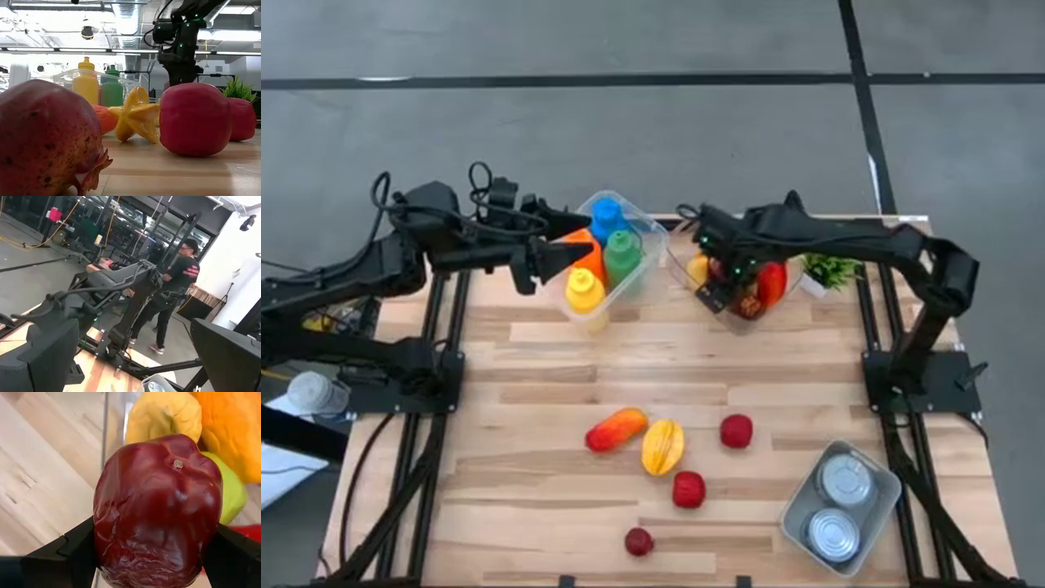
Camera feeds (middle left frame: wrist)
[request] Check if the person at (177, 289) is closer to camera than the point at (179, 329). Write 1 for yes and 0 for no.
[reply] 1
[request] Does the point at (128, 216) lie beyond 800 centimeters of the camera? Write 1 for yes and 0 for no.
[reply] 0
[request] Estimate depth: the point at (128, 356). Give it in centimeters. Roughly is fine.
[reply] 80 centimeters
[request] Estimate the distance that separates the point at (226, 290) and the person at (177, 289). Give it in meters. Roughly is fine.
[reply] 3.11 meters
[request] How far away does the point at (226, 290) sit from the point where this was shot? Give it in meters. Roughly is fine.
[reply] 4.49 meters
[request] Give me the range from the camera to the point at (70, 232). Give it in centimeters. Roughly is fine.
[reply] 410 centimeters
